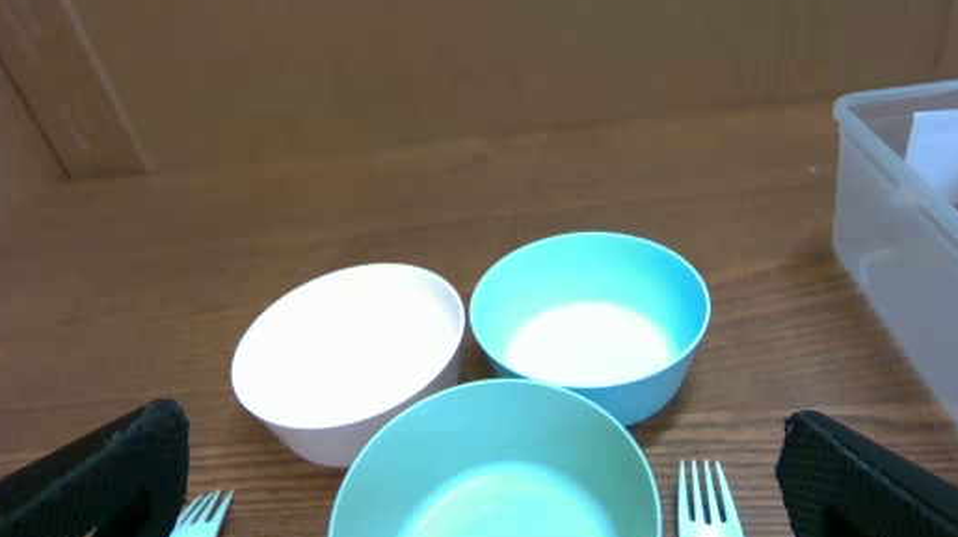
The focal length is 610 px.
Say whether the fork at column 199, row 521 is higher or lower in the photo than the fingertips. lower
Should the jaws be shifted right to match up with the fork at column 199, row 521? no
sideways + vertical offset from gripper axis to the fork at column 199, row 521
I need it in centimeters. left by 13.0, down by 17.0
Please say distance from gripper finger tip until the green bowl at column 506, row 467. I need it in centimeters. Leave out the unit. 19.5
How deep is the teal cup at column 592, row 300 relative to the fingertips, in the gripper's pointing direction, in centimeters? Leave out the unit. 24.0
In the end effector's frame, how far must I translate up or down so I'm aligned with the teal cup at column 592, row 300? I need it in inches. down by 5.3
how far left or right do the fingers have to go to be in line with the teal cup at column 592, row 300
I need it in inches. right by 2.5
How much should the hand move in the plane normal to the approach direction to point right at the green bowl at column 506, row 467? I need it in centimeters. right by 0.9, down by 14.9
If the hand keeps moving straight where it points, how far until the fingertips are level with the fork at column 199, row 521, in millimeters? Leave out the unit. 111
